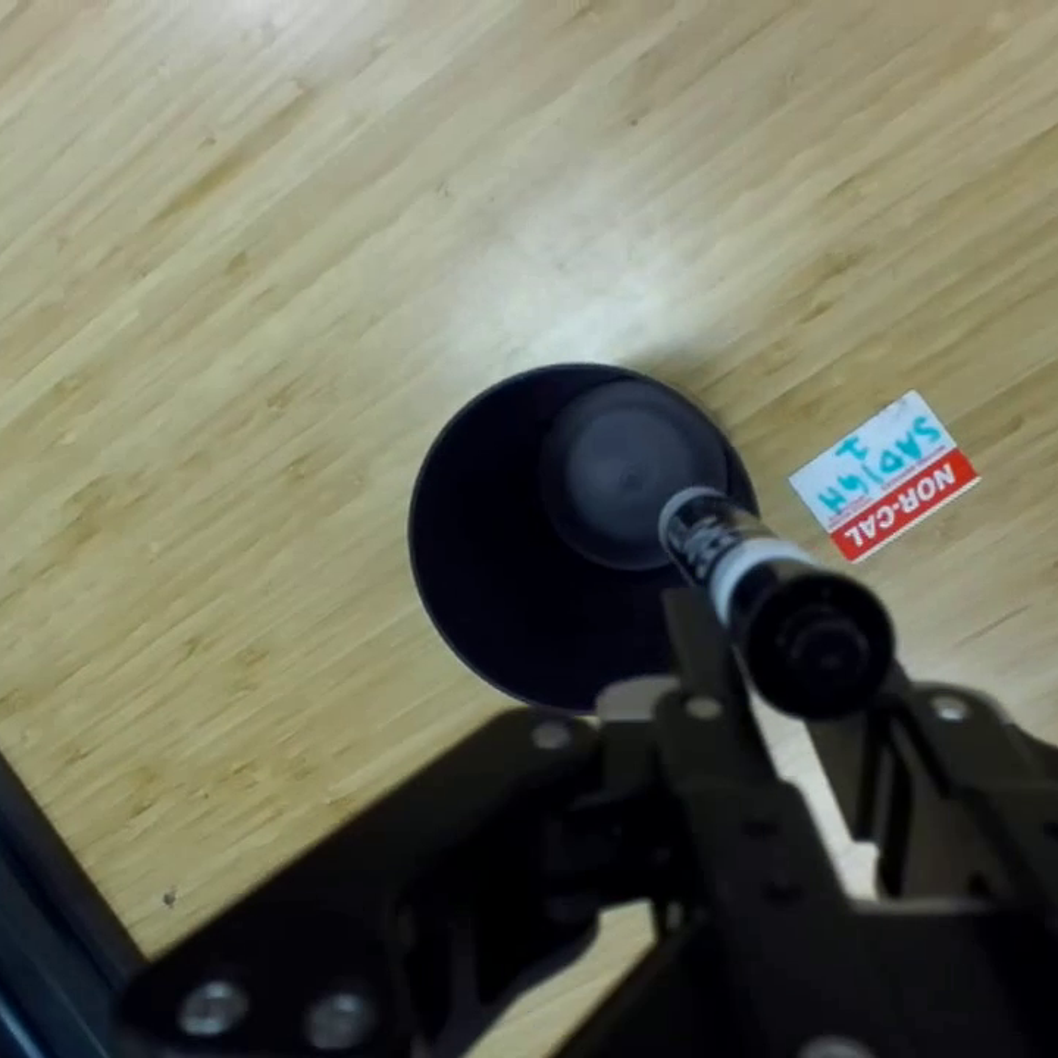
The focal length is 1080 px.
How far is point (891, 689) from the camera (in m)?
0.14
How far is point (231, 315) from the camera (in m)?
0.39
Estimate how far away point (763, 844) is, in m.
0.10
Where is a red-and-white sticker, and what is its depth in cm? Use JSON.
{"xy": [888, 478], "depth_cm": 36.5}
